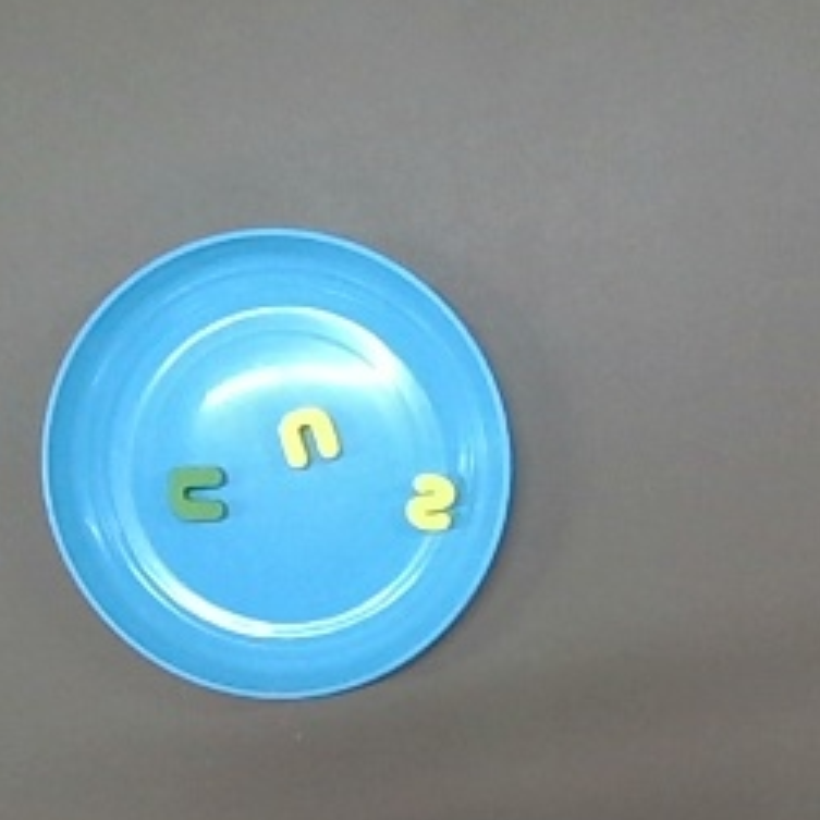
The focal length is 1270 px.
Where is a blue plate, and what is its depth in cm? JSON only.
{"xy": [276, 419], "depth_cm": 54.7}
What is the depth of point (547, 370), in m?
0.55
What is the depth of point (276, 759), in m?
0.57
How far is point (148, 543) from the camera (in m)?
0.55
